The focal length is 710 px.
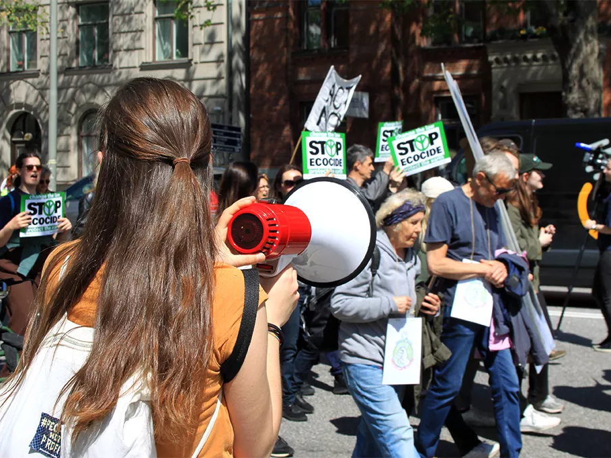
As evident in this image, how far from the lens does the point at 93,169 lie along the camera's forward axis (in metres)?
2.47

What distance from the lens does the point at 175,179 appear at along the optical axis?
1.46m

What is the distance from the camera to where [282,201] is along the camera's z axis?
2164 millimetres

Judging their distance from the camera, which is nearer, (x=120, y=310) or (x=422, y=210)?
(x=120, y=310)

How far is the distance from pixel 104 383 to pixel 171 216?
1.15 ft

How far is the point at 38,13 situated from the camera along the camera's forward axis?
391cm

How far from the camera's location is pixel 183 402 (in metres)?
1.40

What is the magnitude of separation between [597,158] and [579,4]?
6.85 meters

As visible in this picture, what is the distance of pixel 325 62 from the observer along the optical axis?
19.8 meters

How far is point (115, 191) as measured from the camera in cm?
151

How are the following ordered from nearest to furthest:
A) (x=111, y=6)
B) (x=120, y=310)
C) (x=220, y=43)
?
(x=120, y=310) → (x=111, y=6) → (x=220, y=43)

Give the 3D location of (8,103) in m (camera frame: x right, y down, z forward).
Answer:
(-1.73, -0.74, 4.16)

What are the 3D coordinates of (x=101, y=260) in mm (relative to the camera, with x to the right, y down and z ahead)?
(-434, 68, 1516)

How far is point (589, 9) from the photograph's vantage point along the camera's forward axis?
1356cm

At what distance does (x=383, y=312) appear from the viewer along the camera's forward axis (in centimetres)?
355

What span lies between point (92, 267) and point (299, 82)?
61.8 feet

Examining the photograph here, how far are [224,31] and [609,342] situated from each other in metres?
5.28

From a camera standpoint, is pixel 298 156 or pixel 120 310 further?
pixel 298 156

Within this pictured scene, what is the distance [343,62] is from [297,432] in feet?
52.8

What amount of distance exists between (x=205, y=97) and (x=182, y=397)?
2.78 m

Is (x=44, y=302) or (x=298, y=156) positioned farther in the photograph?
(x=298, y=156)

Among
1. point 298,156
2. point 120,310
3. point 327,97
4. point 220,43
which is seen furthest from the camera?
point 298,156

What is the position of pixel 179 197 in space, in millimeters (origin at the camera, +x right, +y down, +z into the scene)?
(-257, -64, 1461)
